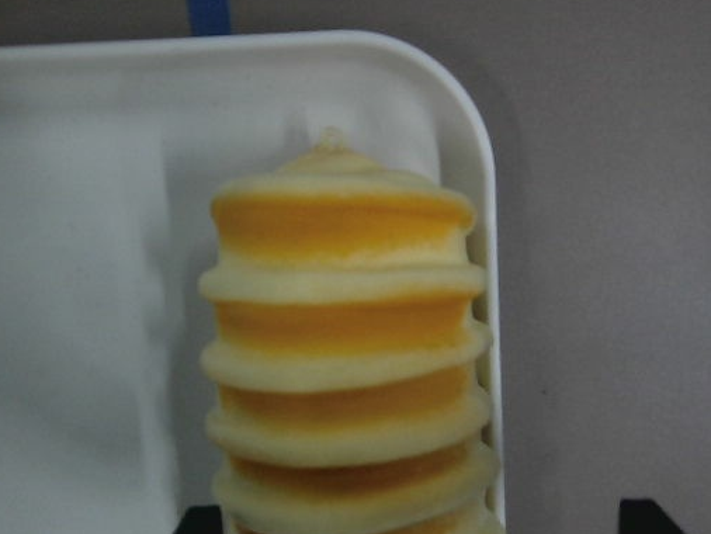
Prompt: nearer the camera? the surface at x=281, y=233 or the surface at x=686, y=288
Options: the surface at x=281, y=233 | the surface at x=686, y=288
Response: the surface at x=281, y=233

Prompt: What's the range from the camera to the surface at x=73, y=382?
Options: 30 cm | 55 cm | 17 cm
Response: 17 cm

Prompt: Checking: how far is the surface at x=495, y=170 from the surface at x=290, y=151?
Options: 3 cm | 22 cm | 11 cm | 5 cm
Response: 5 cm

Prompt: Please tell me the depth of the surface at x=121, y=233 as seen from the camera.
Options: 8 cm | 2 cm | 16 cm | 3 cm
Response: 16 cm

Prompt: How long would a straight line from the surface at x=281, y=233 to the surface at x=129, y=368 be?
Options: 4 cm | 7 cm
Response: 7 cm

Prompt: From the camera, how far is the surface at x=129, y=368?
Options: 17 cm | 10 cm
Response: 17 cm

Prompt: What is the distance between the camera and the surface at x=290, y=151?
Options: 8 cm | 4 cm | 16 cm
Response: 16 cm

